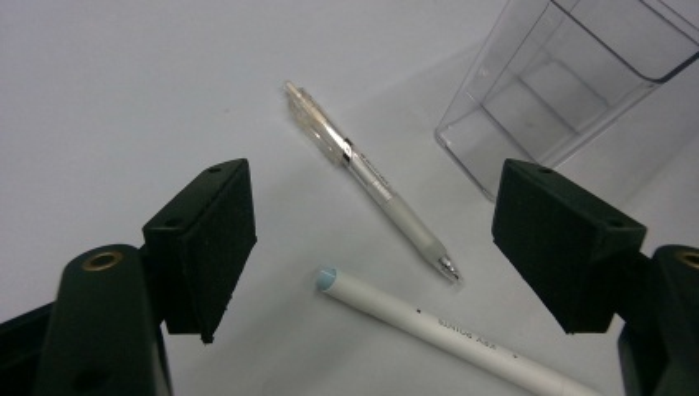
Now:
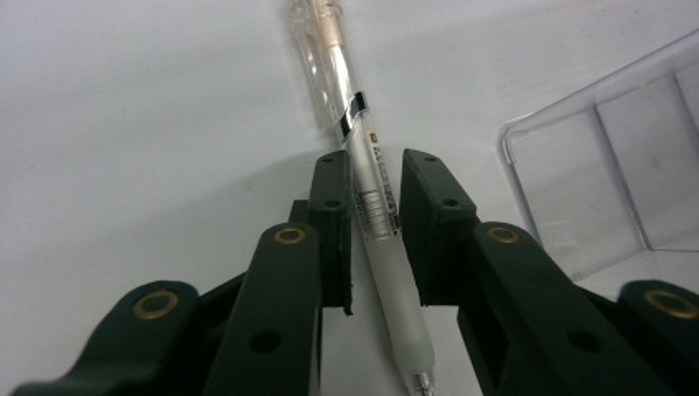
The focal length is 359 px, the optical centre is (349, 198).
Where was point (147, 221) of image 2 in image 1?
[263, 222]
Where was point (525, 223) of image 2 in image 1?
[465, 175]
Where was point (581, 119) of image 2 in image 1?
[477, 114]
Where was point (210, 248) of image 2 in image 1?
[298, 227]
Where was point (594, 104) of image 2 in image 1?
[479, 103]
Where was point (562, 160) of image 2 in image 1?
[474, 137]
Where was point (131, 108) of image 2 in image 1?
hidden
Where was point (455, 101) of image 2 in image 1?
[403, 123]
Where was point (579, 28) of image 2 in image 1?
[458, 70]
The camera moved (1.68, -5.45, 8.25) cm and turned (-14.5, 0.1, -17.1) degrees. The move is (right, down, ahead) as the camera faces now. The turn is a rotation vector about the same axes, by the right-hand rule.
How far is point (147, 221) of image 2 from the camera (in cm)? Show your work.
Match in image 1: (263, 222)
Lens distortion: small
With the camera's turn undone = (263, 222) rotated by (14.5, -0.1, 17.1) degrees = (271, 104)
Parallax in x = 271 − 147 = 124 px
Pixels from centre = 271 − 349 = -78 px
Depth = (focal length × move right − pixels from centre × move ahead) ÷ parallax = (359 × 1.68 − (-78) × 8.25) ÷ 124 = (603.12 − (-643.5)) ÷ 124 = 1246.62 ÷ 124 = 10.1 cm
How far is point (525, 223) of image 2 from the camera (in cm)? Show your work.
Match in image 1: (465, 175)
Lens distortion: small
With the camera's turn undone = (465, 175) rotated by (14.5, -0.1, 17.1) degrees = (484, 119)
Parallax in y = 119 − 223 = -104 px
Pixels from centre = 119 − 198 = -79 px
Depth = (focal length × move down − pixels from centre × move ahead) ÷ parallax = (359 × (-5.45) − (-79) × 8.25) ÷ (-104) = (-1956.55 − (-651.75)) ÷ (-104) = -1304.8 ÷ (-104) = 12.5 cm
